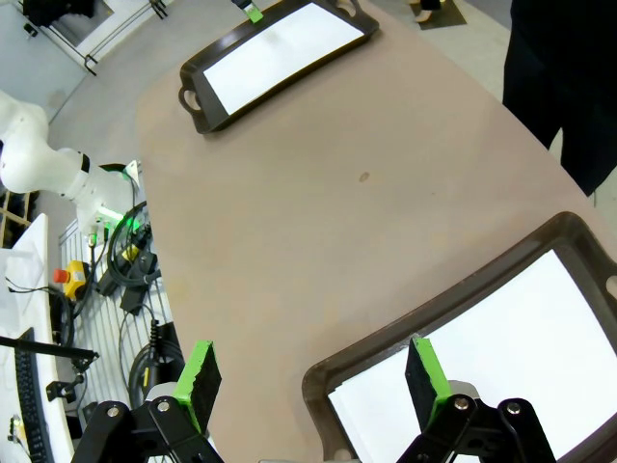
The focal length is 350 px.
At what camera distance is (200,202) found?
22.22 inches

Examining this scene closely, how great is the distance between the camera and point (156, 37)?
2861 millimetres

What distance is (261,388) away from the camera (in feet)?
1.38

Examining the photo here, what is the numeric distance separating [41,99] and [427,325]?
4.76m

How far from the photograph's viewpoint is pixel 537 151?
1.284ft

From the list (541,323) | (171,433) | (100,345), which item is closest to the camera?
(171,433)

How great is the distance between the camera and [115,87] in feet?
9.05

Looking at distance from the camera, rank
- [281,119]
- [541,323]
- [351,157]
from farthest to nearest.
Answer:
1. [281,119]
2. [351,157]
3. [541,323]

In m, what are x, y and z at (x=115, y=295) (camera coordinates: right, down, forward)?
(-0.481, 0.130, 0.759)

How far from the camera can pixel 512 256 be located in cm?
34.8

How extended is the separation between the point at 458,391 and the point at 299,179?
1.439ft

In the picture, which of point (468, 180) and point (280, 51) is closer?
point (468, 180)

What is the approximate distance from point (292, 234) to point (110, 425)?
16.05 inches

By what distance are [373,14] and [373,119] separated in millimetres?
285

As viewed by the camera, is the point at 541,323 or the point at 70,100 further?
the point at 70,100

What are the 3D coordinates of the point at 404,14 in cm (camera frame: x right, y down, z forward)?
(56.4, -136.5, 172.2)

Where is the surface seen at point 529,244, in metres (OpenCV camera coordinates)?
(0.251, 0.002, 0.344)

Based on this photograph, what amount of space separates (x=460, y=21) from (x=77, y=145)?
3227 mm

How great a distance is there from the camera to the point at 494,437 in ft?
0.26

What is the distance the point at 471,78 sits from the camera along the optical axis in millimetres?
465

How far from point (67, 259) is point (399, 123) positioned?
99.2cm

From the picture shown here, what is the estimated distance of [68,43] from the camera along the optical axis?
2908 millimetres

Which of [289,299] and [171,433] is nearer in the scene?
[171,433]
